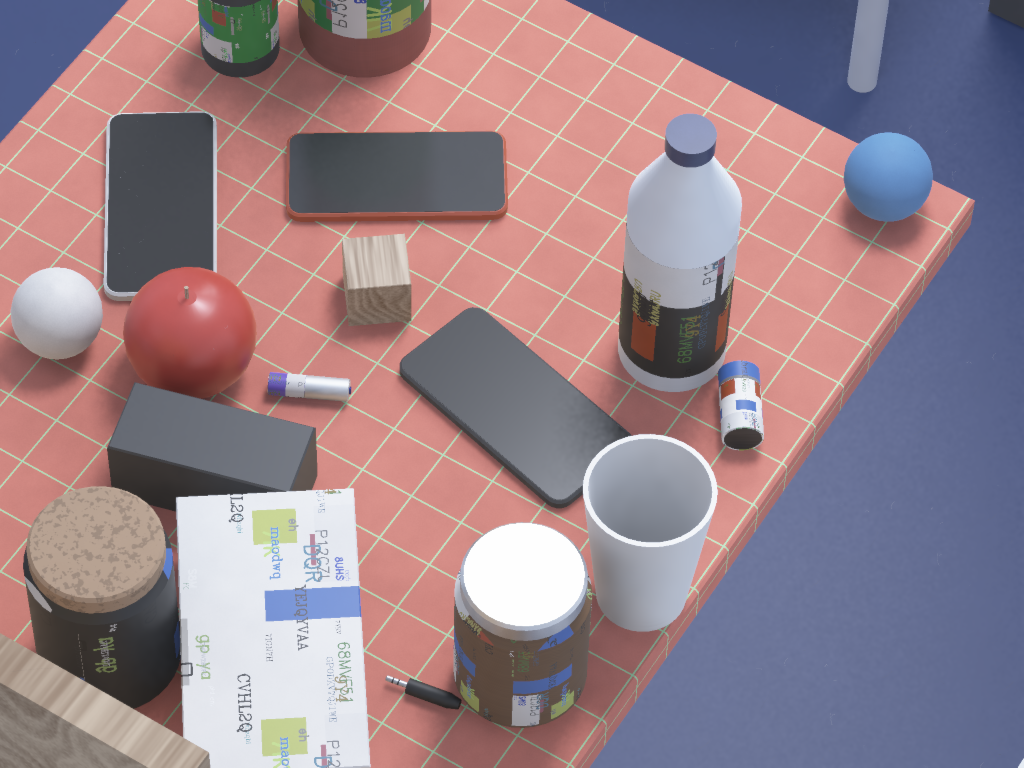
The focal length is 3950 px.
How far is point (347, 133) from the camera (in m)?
2.55
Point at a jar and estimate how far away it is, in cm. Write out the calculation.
Position in the image: (104, 592)
Edges: (29, 606), (175, 591)
Span in the image = √((175 − 29)² + (606 − 591)²) = 147 px
Actual span ≈ 8.3 cm
Distance = focal length × actual span ÷ span in the image = 3950 × 8.3 ÷ 147 = 223.0 cm
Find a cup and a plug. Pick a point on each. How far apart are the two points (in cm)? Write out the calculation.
Cup: at (649, 510), depth ≈ 234.8 cm
Plug: at (428, 692), depth ≈ 231.7 cm
Difference across the image ≈ 16.8 cm
Depth difference = 234.8 − 231.7 = 3.1 cm
Distance = √(difference across the image² + depth difference²) = √(16.8² + 3.1²) = 17.1 cm
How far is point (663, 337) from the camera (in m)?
2.41
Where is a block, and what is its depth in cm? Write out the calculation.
Position in the image: (205, 449)
Edges: (112, 436), (312, 486)
Span in the image = √((312 − 112)² + (486 − 436)²) = 206 px
Actual span ≈ 12.4 cm
Distance = focal length × actual span ÷ span in the image = 3950 × 12.4 ÷ 206 = 237.8 cm
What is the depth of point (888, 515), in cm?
346.3
